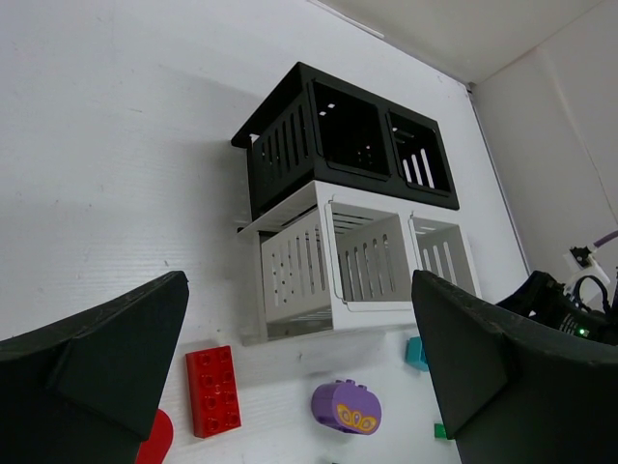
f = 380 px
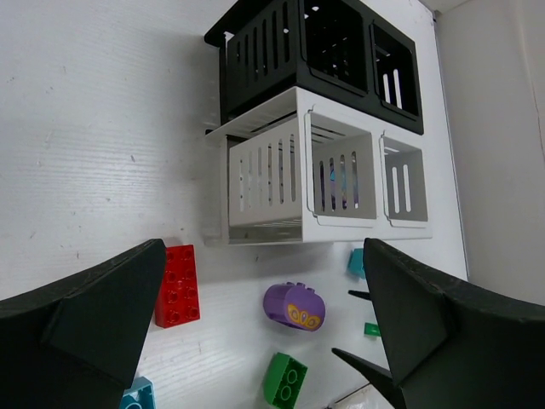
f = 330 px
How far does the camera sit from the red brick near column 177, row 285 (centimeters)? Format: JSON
{"result_cm": 27.0}
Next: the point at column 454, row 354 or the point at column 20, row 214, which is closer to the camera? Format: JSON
{"result": "point at column 454, row 354"}
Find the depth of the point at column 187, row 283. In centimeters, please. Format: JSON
{"result_cm": 27.6}
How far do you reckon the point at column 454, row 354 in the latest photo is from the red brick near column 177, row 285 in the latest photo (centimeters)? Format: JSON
{"result_cm": 23.1}
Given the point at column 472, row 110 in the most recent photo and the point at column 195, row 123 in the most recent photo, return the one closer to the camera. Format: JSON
{"result": "point at column 195, row 123 in the most recent photo"}
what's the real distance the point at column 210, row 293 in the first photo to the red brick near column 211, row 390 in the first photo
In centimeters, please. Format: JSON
{"result_cm": 8.3}
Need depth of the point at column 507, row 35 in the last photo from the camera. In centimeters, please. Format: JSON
{"result_cm": 72.6}
